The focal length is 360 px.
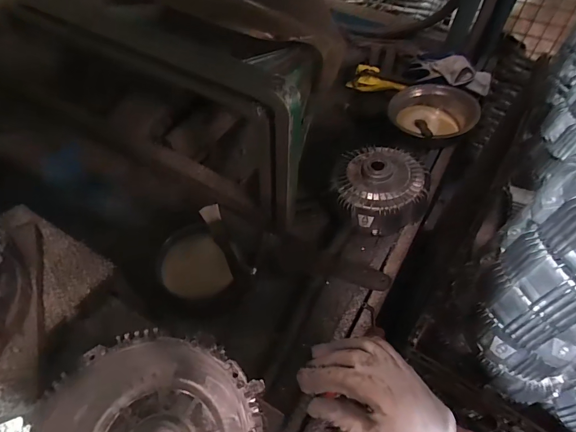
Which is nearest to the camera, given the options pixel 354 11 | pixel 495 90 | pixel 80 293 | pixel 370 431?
pixel 370 431

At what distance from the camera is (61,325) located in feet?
1.350

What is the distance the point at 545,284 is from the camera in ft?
1.323

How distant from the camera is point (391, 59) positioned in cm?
98.9

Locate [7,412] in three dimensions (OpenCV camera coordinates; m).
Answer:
(-0.261, 0.183, 0.334)

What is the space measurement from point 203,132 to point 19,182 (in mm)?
413

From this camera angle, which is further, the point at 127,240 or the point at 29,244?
the point at 127,240

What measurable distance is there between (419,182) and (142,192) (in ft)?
1.761

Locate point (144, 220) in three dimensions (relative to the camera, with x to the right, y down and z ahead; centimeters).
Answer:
(-28.6, 0.9, 71.9)

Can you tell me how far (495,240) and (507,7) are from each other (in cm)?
66.8

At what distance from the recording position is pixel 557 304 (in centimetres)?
39.5

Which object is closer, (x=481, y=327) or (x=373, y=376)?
(x=373, y=376)

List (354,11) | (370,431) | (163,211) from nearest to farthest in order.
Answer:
(370,431) → (163,211) → (354,11)

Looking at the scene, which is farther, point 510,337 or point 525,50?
point 525,50

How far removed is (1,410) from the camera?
0.333 m

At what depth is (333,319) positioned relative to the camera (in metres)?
0.612

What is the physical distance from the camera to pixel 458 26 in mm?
855

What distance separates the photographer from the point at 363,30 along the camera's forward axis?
1097 mm

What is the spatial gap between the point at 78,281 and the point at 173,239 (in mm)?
207

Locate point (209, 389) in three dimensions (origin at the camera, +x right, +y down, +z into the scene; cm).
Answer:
(-8.2, 18.1, 37.6)

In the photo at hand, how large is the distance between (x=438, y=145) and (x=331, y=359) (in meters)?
0.630

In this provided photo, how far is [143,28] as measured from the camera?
1.914 feet

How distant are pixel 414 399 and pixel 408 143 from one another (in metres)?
0.641
